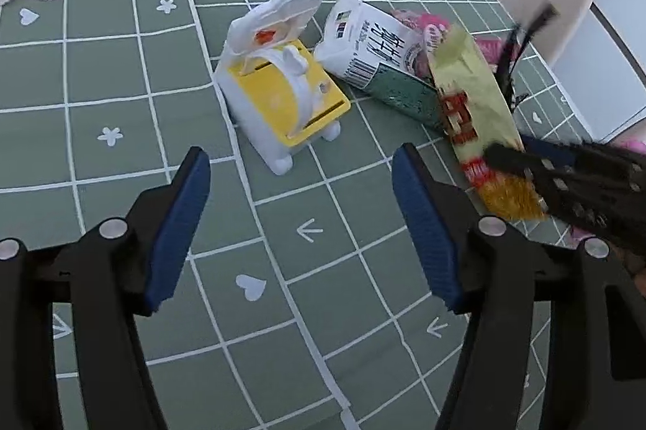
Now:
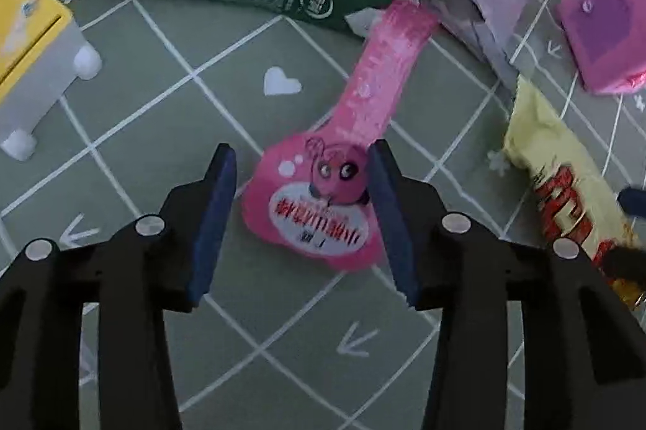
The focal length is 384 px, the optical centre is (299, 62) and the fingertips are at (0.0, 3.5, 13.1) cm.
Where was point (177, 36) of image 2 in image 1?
[376, 130]
